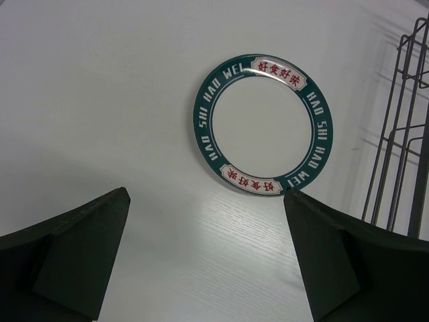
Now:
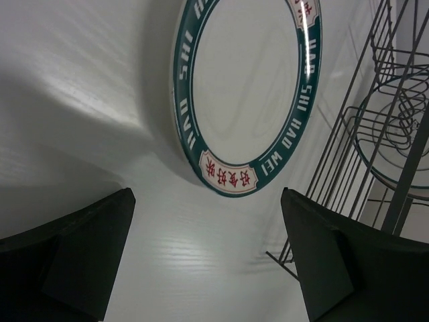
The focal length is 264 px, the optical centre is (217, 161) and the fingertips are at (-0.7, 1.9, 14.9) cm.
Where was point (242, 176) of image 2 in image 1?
[266, 185]
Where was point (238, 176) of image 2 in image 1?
[261, 184]
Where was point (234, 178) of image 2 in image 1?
[257, 184]
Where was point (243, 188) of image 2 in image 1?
[266, 192]
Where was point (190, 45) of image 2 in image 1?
[205, 112]
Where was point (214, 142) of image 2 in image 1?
[237, 161]
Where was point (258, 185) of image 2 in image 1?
[282, 192]
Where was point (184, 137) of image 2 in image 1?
[205, 153]
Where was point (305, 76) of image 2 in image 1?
[317, 116]
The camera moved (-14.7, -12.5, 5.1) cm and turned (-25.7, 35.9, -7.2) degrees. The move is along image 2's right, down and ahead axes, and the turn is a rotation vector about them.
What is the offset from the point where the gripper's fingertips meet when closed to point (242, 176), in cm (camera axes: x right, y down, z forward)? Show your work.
Match in image 1: (266, 185)
Lens distortion: small
Corrected for the turn = (266, 185) rotated by (25.7, -35.9, 7.2) degrees = (91, 49)
Parallax in x = 91 − 242 = -151 px
Pixels from centre = 91 − 217 = -126 px
Depth = (focal length × move right − pixels from centre × move ahead) / parallax = (264 × (-14.7) − (-126) × 5.1) / (-151) = (-3880.8 − (-642.6)) / (-151) = -3238.2 / (-151) = 21.4 cm
Right of the camera = (x − centre x) × depth / focal length = (242 − 217) × 21.4 / 264 = 2.0 cm
Down from the camera = (y − centre y) × depth / focal length = (176 − 161) × 21.4 / 264 = 1.2 cm
From the fingertips = (right, down, depth) − fingertips = (2.0, 1.2, 21.4) − (-0.7, 1.9, 14.9) = (2.7, -0.7, 6.5) cm
Is that point where the fingertips would close? no
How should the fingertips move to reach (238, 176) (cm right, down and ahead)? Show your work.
Match in image 1: (261, 184)
Lens distortion: small
Corrected for the turn = (261, 184) rotated by (25.7, -35.9, 7.2) degrees = (85, 47)
Parallax in x = 85 − 238 = -153 px
Pixels from centre = 85 − 217 = -132 px
Depth = (focal length × move right − pixels from centre × move ahead) / parallax = (264 × (-14.7) − (-132) × 5.1) / (-153) = (-3880.8 − (-673.2)) / (-153) = -3207.6 / (-153) = 21.0 cm
Right of the camera = (x − centre x) × depth / focal length = (238 − 217) × 21.0 / 264 = 1.7 cm
Down from the camera = (y − centre y) × depth / focal length = (176 − 161) × 21.0 / 264 = 1.2 cm
From the fingertips = (right, down, depth) − fingertips = (1.7, 1.2, 21.0) − (-0.7, 1.9, 14.9) = (2.4, -0.7, 6.1) cm
Is that point where the fingertips would close? no
